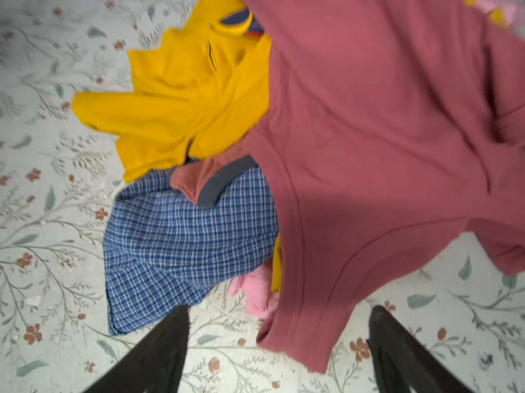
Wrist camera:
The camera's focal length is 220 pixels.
Should the end effector go left or right so it's aligned with the yellow garment @ (198,100)? Tell me briefly.
From what I can see, left.
For a straight-on approach to the dusty rose garment @ (392,146), what lateral and vertical repositioning does the gripper need first? Tell me briefly.
You'd go 9.0 centimetres to the right and 4.0 centimetres up.
Test item: indicate whether the blue checked shirt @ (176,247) is located left or right of the gripper. Tell me briefly.
Hmm, left.
Given the gripper's current pointing direction, how far ahead of the fingertips is the yellow garment @ (198,100)? Tell me briefly.
That'd be 18.1 centimetres.
How far forward is the dusty rose garment @ (392,146), measured from the fingertips along where the gripper points? Tell me briefly.
Around 10.4 centimetres forward.
Forward gap along the gripper's pointing direction between gripper tips and the blue checked shirt? Tell me briefly.
About 8.7 centimetres.
